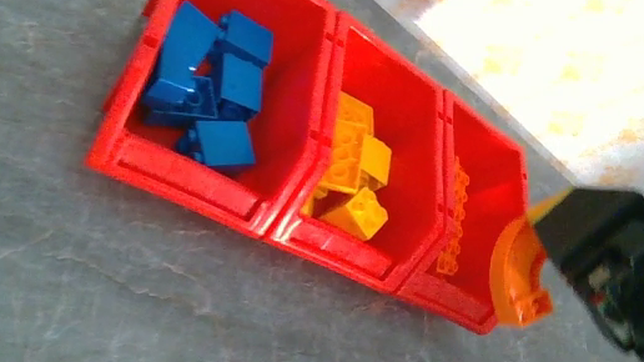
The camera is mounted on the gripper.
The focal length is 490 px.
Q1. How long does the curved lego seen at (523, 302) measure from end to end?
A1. 3 inches

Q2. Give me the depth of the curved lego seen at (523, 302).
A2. 12 inches

